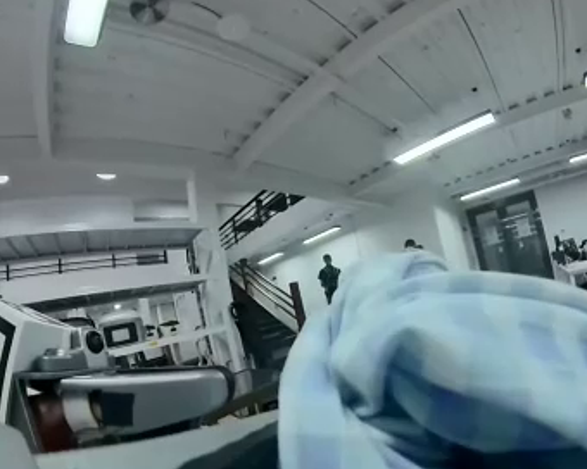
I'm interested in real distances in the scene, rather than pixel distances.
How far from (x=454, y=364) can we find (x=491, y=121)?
10.491 ft

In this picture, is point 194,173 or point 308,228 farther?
point 308,228

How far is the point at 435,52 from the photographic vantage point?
200.1 centimetres

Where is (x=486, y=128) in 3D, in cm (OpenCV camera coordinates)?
(239.0, -154.2, 279.4)

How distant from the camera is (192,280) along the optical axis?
7.292ft

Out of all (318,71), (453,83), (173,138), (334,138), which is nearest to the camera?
(318,71)

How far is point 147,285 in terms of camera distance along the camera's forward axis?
1969mm

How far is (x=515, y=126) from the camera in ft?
9.540

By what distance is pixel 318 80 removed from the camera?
222.1 cm

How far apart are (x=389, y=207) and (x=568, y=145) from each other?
3682 millimetres

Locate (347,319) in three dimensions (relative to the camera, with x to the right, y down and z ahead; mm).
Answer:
(17, 27, 80)

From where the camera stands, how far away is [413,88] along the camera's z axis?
2.486 metres

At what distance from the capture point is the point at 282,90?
2.499 meters

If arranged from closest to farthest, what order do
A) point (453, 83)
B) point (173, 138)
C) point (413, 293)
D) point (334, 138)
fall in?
1. point (413, 293)
2. point (453, 83)
3. point (173, 138)
4. point (334, 138)

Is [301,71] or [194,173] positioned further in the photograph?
[194,173]

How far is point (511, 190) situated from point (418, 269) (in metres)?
6.019

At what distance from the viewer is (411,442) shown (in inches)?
2.07

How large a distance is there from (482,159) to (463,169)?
468 mm

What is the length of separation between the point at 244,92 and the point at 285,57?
59.8 centimetres

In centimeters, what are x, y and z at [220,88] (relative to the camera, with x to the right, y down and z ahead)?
(-70.4, -131.9, 237.2)

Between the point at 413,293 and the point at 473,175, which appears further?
the point at 473,175

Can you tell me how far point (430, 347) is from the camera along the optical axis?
0.055m

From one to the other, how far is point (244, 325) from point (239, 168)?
1865mm
